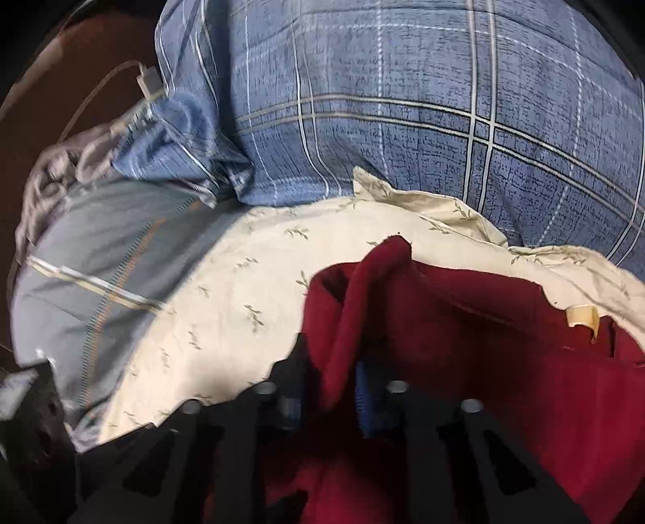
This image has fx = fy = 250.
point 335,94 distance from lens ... 15.4 centimeters
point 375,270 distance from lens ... 11.1 centimeters
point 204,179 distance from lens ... 24.5 centimeters
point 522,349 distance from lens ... 9.5 centimeters
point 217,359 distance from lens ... 15.4 centimeters
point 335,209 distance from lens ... 19.0 centimeters
